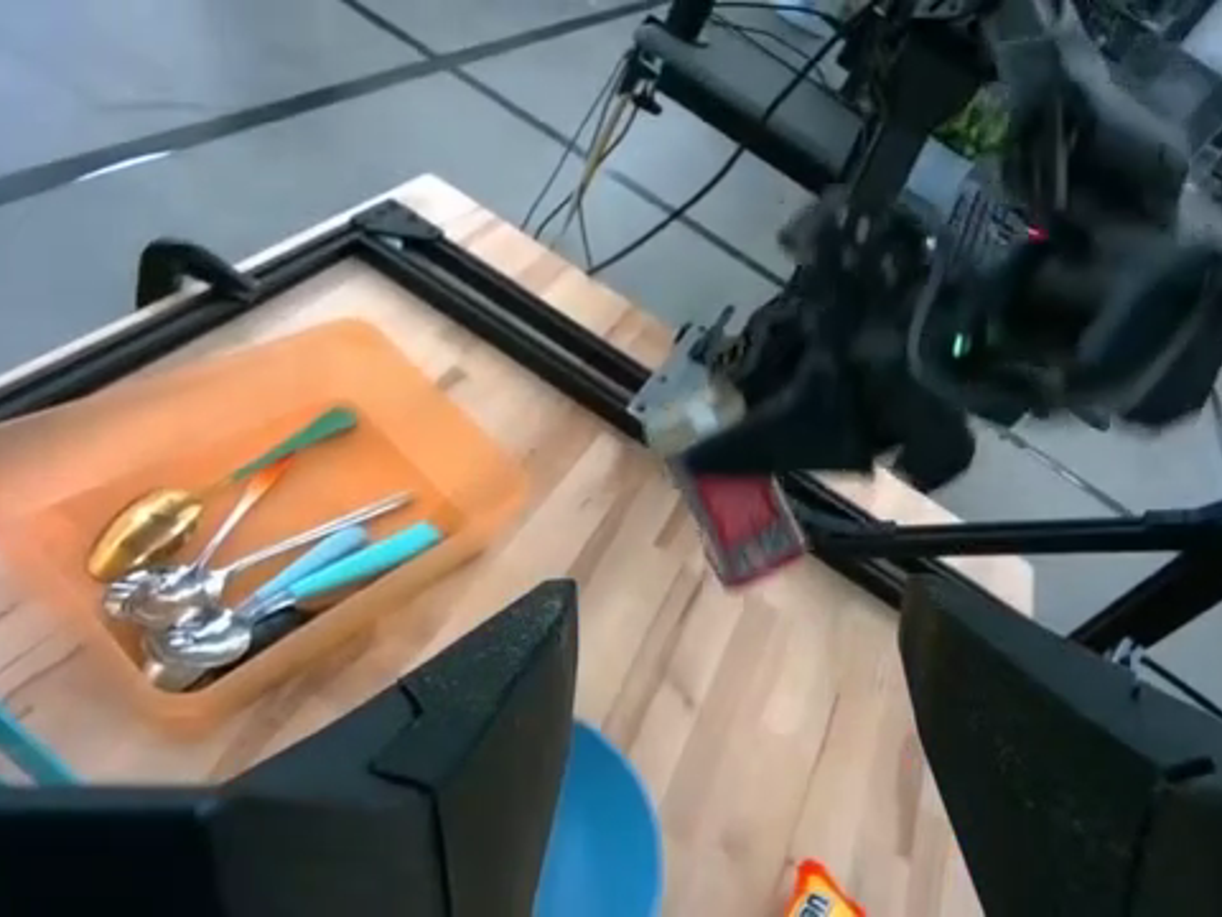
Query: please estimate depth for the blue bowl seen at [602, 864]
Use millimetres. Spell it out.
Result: four hundred thirty-five millimetres
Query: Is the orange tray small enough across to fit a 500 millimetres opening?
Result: yes
